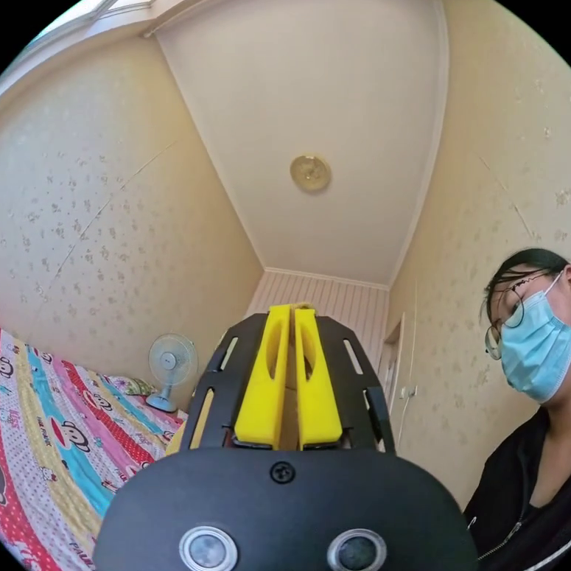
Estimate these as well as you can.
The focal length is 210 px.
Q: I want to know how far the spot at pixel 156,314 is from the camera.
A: 1.9m
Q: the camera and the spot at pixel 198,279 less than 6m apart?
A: yes
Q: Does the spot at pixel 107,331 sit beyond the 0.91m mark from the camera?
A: yes
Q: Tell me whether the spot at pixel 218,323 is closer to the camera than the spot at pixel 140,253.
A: no
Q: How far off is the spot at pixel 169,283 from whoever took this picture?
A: 2.1m
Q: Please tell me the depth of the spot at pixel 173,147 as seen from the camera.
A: 1.7m
